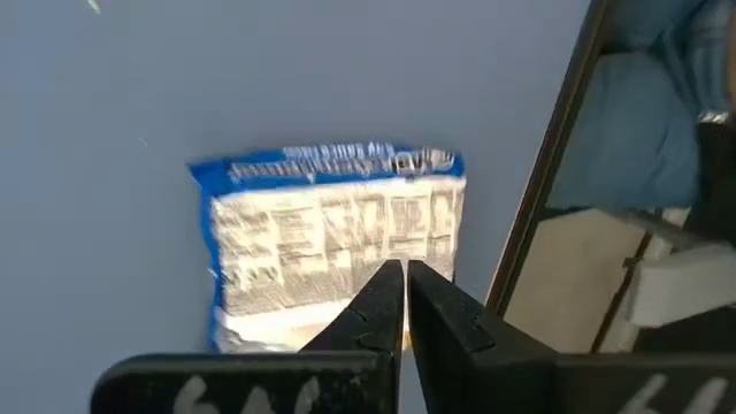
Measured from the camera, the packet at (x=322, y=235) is 16cm away.
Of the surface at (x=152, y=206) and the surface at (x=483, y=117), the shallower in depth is the surface at (x=152, y=206).
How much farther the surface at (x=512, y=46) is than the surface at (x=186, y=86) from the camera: 5cm.
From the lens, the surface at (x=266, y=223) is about 15cm away.
